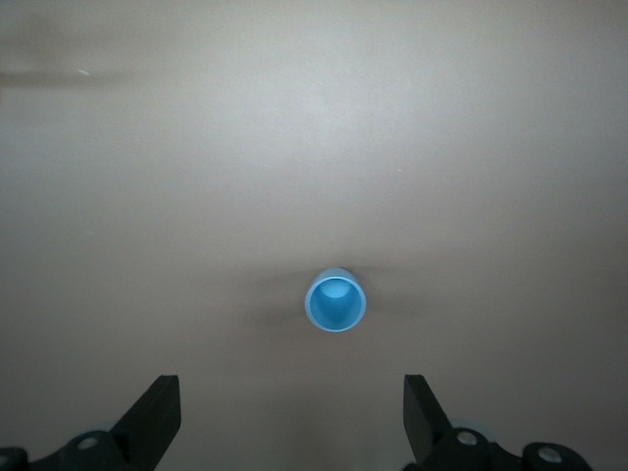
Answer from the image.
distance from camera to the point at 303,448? 0.643 meters.
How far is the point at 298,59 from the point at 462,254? 0.368 meters.
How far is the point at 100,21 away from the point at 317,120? 0.325 meters.
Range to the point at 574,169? 0.540 meters.
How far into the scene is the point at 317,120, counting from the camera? 0.536 meters.
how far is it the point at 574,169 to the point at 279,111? 0.429 meters.
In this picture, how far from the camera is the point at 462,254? 0.571 meters.
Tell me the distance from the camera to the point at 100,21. 0.517 meters.
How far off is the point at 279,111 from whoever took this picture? 0.535 meters.
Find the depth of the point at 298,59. 0.520 meters.
